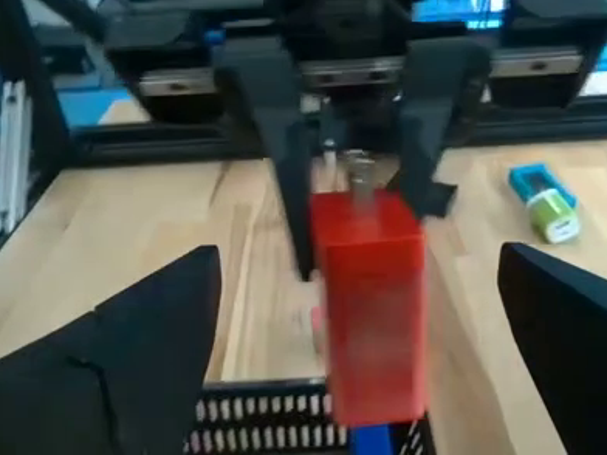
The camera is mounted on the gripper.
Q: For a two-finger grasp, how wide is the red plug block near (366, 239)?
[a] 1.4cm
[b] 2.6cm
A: b
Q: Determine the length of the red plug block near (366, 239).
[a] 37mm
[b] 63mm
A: b
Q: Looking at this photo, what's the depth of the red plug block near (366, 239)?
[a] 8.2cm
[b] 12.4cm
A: b
